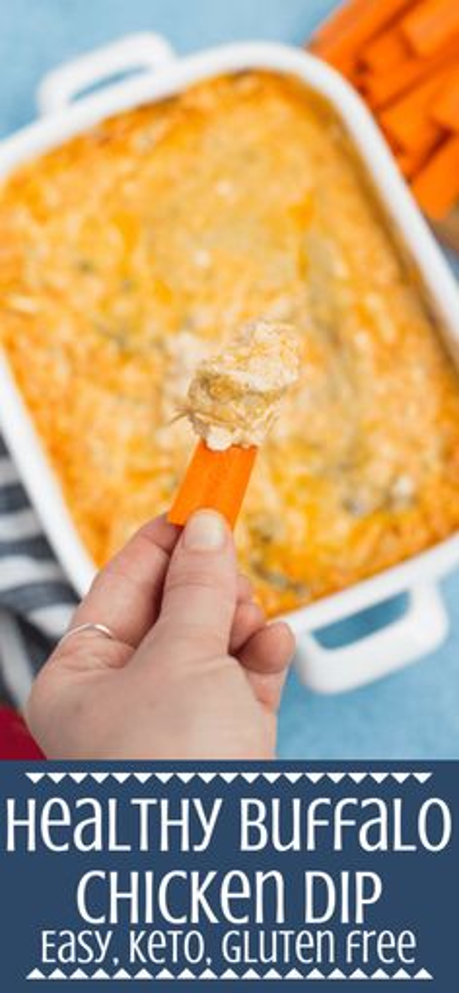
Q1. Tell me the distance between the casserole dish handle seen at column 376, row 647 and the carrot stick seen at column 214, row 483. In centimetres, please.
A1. 30.4 cm

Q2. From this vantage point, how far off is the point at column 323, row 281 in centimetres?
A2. 111.6 cm

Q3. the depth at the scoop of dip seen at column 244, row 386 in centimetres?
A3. 82.4 cm

